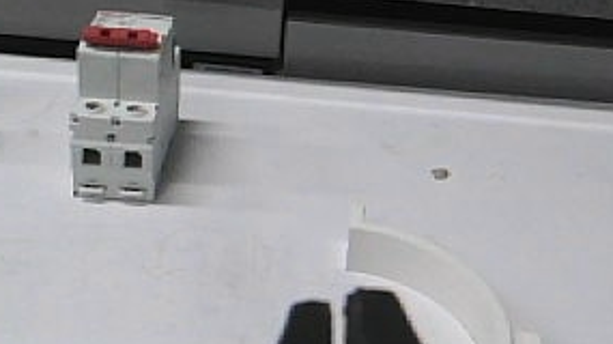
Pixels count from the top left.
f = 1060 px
Give me the longest visible dimension of the breaker. Roughly 0.082 meters
What's the distance to the breaker from the camera position? Roughly 0.453 meters
